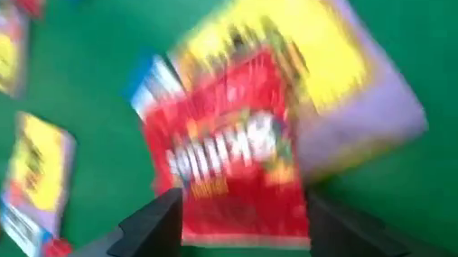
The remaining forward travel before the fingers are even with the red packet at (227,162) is 1.5 centimeters.
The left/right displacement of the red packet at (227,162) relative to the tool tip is 0.7 centimeters left.
